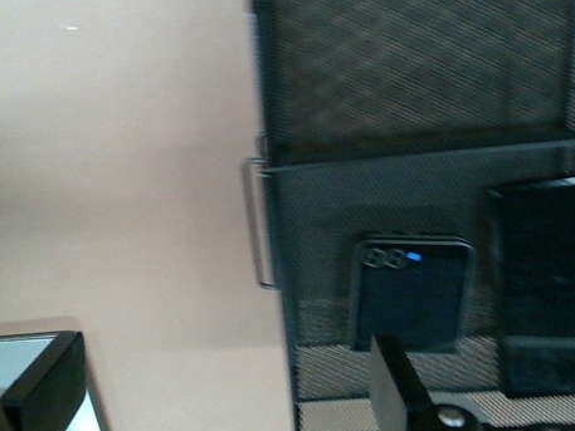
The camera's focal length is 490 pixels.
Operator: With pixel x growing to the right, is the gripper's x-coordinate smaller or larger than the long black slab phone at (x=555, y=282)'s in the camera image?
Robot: Smaller
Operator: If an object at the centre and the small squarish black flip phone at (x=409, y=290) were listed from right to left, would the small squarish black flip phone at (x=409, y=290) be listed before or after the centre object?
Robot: Before
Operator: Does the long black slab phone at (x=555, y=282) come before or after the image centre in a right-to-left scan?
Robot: Before
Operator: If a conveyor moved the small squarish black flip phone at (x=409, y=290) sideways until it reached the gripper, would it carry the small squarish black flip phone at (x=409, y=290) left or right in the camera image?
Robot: Left
